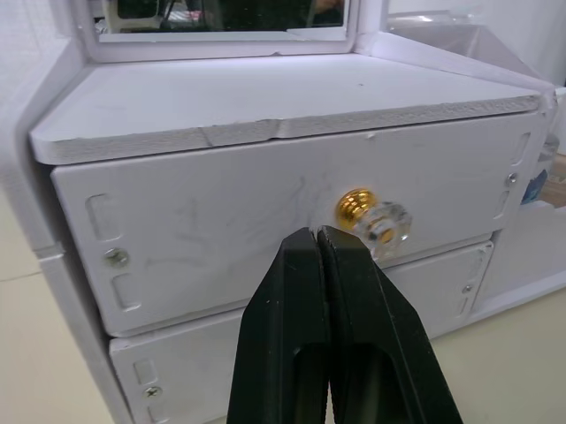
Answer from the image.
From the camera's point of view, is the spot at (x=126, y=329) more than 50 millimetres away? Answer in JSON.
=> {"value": true}
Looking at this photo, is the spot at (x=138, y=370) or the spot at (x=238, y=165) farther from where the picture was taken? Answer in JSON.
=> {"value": "spot at (x=138, y=370)"}
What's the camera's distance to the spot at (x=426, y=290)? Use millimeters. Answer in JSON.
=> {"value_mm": 139}
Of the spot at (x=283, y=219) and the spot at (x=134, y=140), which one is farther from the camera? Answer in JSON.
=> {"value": "spot at (x=283, y=219)"}
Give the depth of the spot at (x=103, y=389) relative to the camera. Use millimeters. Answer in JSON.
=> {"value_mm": 108}
